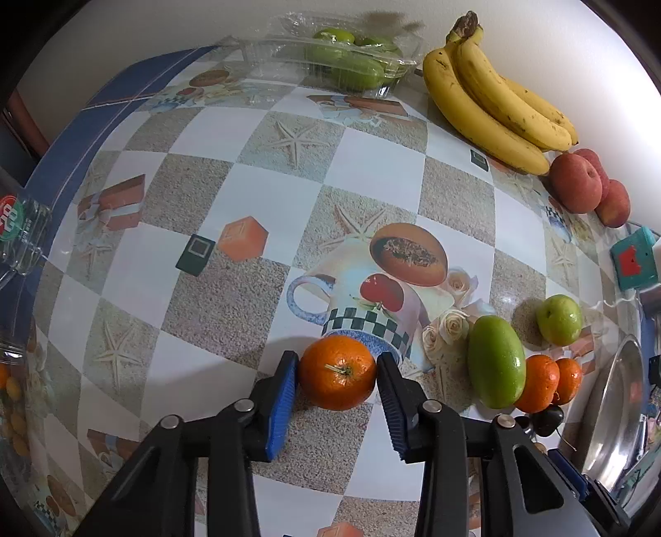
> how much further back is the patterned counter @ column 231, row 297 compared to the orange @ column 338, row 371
Taking the orange @ column 338, row 371 as the reference, the patterned counter @ column 231, row 297 is farther away by 3.1 cm.
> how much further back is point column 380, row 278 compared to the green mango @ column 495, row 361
Taking the green mango @ column 495, row 361 as the reference, point column 380, row 278 is farther away by 3.5 cm.
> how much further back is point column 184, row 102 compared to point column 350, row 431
Taking point column 350, row 431 as the reference, point column 184, row 102 is farther away by 4.4 cm.
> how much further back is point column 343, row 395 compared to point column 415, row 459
Taking point column 415, row 459 as the reference, point column 343, row 395 is farther away by 4.1 cm.
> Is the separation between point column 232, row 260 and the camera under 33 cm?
yes
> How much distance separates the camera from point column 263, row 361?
Point column 263, row 361 appears at a camera distance of 13.0 cm.
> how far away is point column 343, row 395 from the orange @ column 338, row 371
From the orange @ column 338, row 371 to point column 343, row 395 it is 1.1 cm.
